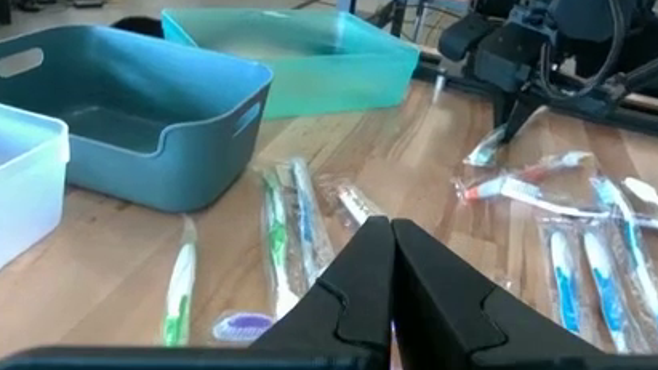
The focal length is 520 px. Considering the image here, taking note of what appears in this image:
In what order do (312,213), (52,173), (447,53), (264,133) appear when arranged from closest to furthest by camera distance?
(52,173)
(312,213)
(264,133)
(447,53)

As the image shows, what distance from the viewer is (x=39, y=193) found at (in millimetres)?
317

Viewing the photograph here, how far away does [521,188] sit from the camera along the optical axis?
1.525 feet

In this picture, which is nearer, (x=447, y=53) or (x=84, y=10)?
(x=447, y=53)

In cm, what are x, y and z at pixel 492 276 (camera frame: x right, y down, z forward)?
(11.5, 6.4, 36.4)

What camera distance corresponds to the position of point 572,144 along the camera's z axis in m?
0.590

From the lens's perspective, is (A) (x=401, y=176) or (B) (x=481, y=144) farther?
(B) (x=481, y=144)

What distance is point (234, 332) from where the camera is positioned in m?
0.278

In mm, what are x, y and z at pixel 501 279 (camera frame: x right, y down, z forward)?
(121, 66, 362)

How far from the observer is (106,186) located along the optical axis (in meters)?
0.371

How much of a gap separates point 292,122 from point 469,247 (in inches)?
9.26

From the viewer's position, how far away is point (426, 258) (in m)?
0.085

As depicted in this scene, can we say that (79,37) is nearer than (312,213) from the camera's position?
No

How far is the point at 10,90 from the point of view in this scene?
16.13 inches

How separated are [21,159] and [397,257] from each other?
276 millimetres

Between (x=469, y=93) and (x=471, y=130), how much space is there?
5.03 inches

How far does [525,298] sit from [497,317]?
30.9 centimetres

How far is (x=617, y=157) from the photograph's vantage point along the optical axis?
0.576 meters

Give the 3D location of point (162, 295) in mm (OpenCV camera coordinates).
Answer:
(-97, 64, 307)

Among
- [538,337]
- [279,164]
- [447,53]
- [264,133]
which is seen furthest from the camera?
[447,53]

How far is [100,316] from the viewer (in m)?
0.289

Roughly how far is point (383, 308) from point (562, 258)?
36.0cm

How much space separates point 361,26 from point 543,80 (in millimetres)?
293
